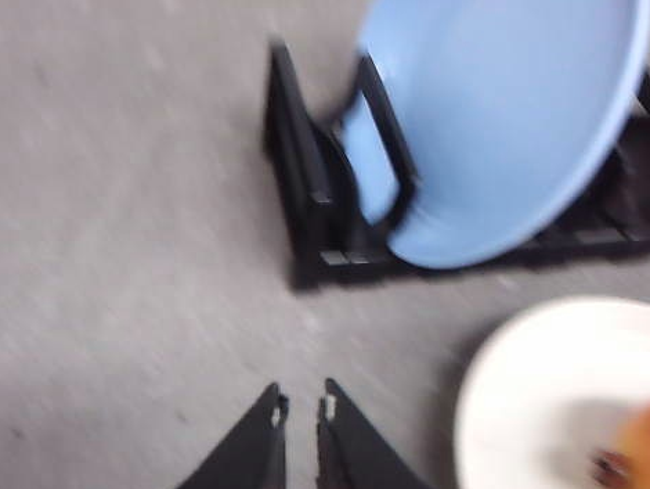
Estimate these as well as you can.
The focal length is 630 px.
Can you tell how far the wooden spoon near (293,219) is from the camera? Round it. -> wooden spoon not found
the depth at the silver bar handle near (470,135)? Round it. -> not in view
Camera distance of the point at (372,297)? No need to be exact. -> roughly 363 mm
